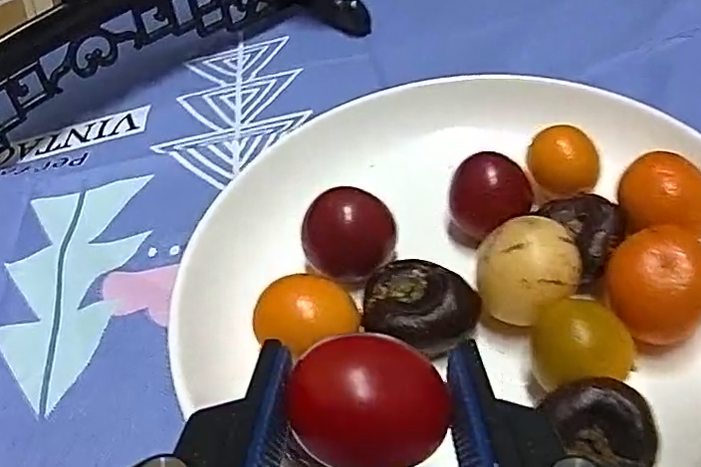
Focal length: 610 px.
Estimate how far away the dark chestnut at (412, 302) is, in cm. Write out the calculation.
Physical size ≈ 4.5 cm
Endpoints: (365, 284), (475, 326)
Apparent size = √((475 - 365)² + (326 - 284)²) = 118 px
Distance from the camera = focal length · physical size / apparent size = 610 · 4.5 / 118 = 23.3 cm
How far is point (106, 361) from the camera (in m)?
0.258
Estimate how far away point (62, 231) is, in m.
0.330
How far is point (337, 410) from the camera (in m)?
0.104
